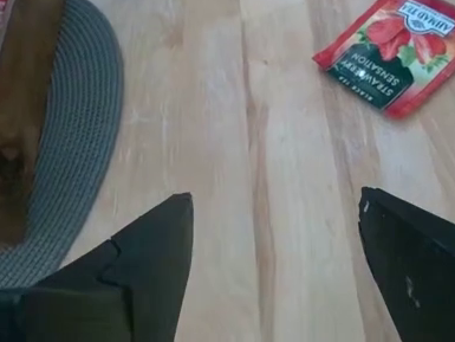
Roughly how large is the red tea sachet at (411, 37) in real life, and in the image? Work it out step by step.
Actual span: about 7.4 cm
Edges: (354, 92), (448, 2)
Span in the image = sqrt((448 - 354)^2 + (92 - 2)^2) = 130 px
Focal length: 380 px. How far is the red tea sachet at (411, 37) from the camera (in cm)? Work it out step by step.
Distance from the camera = focal length * actual span / span in the image = 380 * 7.4 / 130 = 21.6 cm
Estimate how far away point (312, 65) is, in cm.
23.7
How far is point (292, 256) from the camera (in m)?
0.19
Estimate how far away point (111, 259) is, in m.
0.07
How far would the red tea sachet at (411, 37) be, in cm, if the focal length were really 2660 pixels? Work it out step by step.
Distance from the camera = focal length * actual span / span in the image = 2660 * 7.4 / 130 = 151.4 cm
